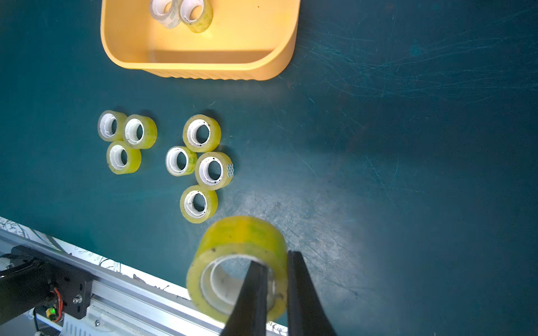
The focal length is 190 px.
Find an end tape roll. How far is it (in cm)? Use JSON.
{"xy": [118, 146], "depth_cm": 29.1}
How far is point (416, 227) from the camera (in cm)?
21.1
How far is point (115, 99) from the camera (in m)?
0.311
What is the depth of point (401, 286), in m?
0.214
